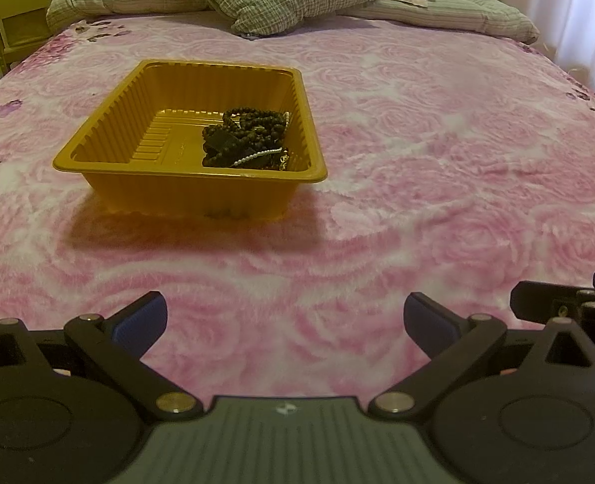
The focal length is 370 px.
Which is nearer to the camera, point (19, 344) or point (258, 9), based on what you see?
point (19, 344)

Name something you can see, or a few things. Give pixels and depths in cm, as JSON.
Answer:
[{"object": "orange ribbed plastic tray", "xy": [111, 138], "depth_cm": 32.2}]

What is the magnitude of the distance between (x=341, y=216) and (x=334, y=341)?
12.6 cm

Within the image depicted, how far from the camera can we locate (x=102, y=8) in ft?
2.632

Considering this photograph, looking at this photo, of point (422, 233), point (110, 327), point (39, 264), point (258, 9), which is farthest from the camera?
point (258, 9)

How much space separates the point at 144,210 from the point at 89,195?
0.072 metres

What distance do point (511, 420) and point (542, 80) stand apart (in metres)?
1.001

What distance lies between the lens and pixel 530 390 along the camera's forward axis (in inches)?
2.28

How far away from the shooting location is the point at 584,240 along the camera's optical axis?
322mm

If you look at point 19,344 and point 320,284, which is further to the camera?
point 320,284

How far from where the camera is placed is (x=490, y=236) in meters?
0.322

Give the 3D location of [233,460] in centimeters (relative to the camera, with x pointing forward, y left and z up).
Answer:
(4.9, 0.9, -3.3)

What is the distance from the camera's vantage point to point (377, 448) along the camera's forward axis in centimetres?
5.2

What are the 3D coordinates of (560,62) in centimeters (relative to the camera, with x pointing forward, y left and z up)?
(133.1, -130.7, 83.4)

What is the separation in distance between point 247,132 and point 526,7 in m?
1.986

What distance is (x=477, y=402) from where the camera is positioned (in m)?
0.058

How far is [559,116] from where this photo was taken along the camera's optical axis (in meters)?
0.591

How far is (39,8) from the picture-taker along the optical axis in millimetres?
945
